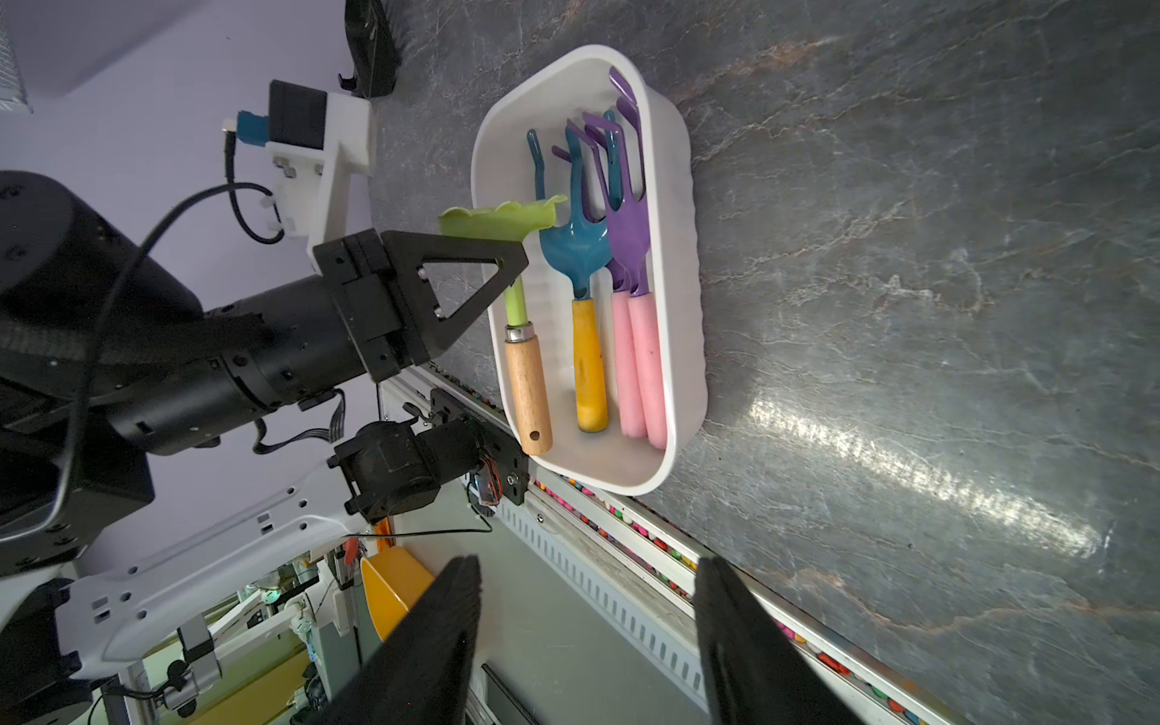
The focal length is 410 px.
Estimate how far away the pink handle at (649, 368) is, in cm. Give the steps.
Real size ≈ 9.9 cm
Edge pixels: (641, 295), (659, 448)
Size in pixels = √((659 - 641)² + (448 - 295)²) = 154 px
Depth = focal length · real size / size in pixels = 410 · 9.9 / 154 = 26.4 cm
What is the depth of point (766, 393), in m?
0.251
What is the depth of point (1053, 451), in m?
0.173
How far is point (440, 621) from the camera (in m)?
0.073
